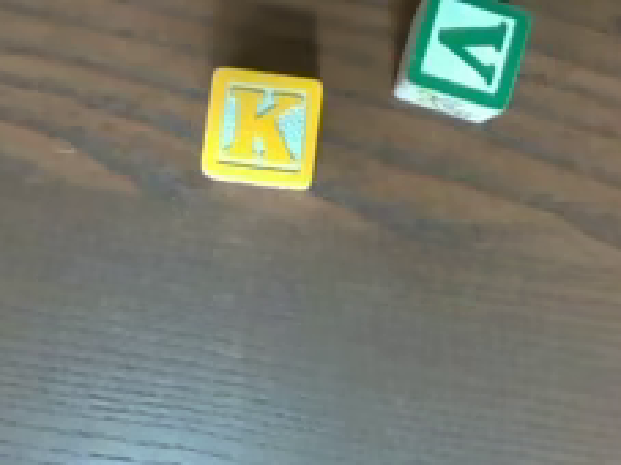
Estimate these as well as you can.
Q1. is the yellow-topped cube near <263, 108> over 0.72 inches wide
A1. Yes

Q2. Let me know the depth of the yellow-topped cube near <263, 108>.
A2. 244 millimetres

